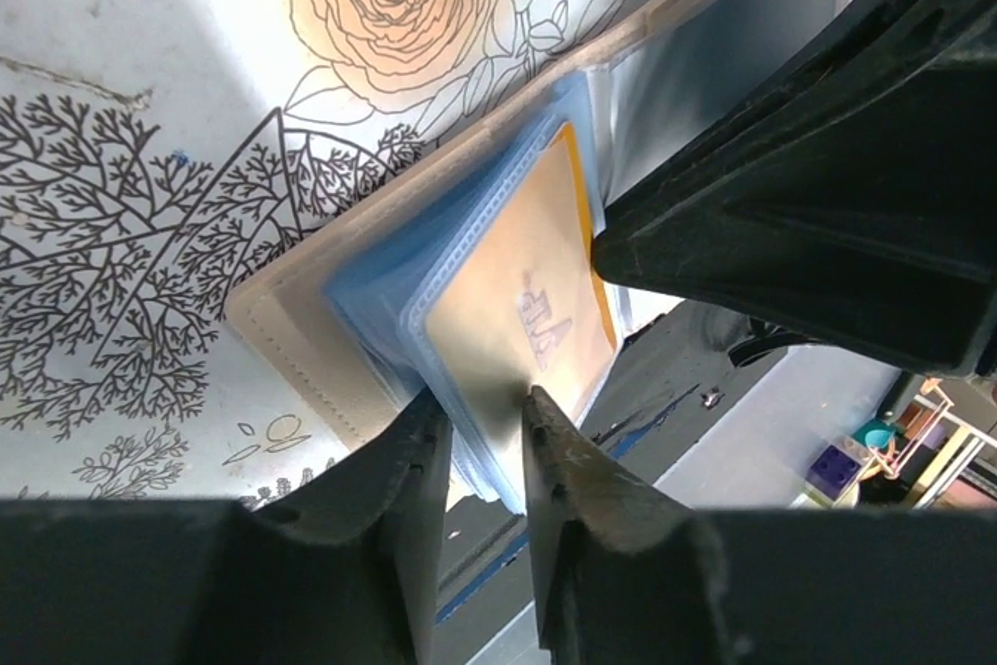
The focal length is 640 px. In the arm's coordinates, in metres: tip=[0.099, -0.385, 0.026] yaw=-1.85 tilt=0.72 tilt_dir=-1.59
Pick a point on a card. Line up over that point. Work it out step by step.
Card: at (514, 294)
Where the gripper would land: (483, 395)
Gap right in the picture: about 0.007 m
Gap up in the picture: about 0.028 m
Picture right, in the arm's axes = (cos(yaw), sin(yaw)) = (cos(-1.85), sin(-1.85)) = (-0.276, -0.961)
Picture up, in the arm's axes = (-sin(yaw), cos(yaw)) = (0.961, -0.276)
Move = gap right * picture right + gap up * picture up = 0.007 * (-0.276, -0.961) + 0.028 * (0.961, -0.276) = (0.025, -0.014) m
Goal = tip + move = (0.099, -0.385) + (0.025, -0.014) = (0.124, -0.399) m
Distance to move = sqrt(0.025^2 + (-0.014)^2) = 0.029 m
Lined up before moving (within 0.02 m)? 0.029 >= 0.02, so no
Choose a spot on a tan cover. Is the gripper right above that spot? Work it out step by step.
Tan cover: at (306, 331)
Where the gripper would land: (483, 395)
Gap right in the picture: about -0.032 m
Gap up in the picture: about 0.028 m
Picture right, in the arm's axes = (cos(yaw), sin(yaw)) = (cos(-1.85), sin(-1.85)) = (-0.276, -0.961)
Picture up, in the arm's axes = (-sin(yaw), cos(yaw)) = (0.961, -0.276)
Move = gap right * picture right + gap up * picture up = -0.032 * (-0.276, -0.961) + 0.028 * (0.961, -0.276) = (0.036, 0.023) m
Goal = tip + move = (0.099, -0.385) + (0.036, 0.023) = (0.135, -0.362) m
Distance to move = sqrt(0.036^2 + 0.023^2) = 0.043 m
Lined up (within 0.02 m)? 0.043 >= 0.02, so no
